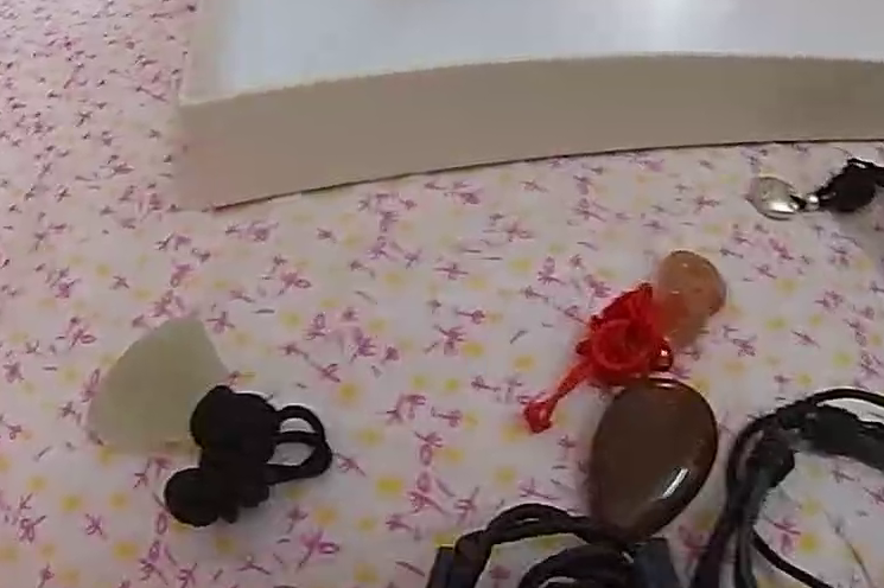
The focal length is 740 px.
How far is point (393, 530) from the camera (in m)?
0.135
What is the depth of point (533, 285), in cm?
17.3
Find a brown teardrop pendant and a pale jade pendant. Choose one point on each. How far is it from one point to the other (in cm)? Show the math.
Brown teardrop pendant: pixel (650, 459), depth ≈ 13.8 cm
Pale jade pendant: pixel (164, 388), depth ≈ 14.4 cm
Difference in the image plane ≈ 10.4 cm
Depth difference = 14.4 - 13.8 = 0.6 cm
Straight-line distance = √(difference in the image plane² + depth difference²) = √(10.4² + 0.6²) = 10.4 cm
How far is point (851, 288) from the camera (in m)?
0.184
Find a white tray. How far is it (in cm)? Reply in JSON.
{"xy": [621, 133], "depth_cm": 19.8}
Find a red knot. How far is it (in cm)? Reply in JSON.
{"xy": [624, 342], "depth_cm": 15.6}
